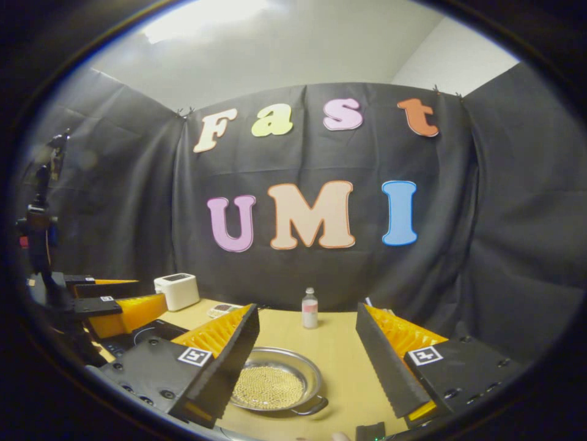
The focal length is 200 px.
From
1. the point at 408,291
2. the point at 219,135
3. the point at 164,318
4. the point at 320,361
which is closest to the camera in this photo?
the point at 320,361

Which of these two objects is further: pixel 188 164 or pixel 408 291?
pixel 188 164

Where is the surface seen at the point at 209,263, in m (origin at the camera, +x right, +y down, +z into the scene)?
(-0.452, 0.255, 0.958)

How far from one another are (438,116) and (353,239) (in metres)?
0.91

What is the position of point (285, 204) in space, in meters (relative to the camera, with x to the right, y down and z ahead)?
(-0.034, -0.081, 0.867)

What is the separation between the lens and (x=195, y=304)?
799 millimetres

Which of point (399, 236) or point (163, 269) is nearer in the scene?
point (399, 236)

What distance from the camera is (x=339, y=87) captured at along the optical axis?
0.83 m

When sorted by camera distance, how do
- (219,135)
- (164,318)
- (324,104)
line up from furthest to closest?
(219,135), (324,104), (164,318)

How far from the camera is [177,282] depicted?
72.7cm

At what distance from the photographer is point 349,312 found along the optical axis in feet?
2.55

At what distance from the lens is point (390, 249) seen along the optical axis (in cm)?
76.3

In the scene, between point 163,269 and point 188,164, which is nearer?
point 163,269

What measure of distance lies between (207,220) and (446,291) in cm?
128.5

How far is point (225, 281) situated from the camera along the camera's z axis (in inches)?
36.79

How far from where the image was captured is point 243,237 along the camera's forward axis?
2.988 ft

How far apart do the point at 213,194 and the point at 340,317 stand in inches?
35.75

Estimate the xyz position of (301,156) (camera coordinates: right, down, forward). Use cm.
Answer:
(3.1, -33.4, 86.1)

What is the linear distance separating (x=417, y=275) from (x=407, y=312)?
0.744 feet

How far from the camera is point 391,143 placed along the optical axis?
0.77 m

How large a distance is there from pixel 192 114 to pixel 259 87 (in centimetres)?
51.5

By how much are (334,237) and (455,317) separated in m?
0.82

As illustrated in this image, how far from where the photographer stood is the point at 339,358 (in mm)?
447
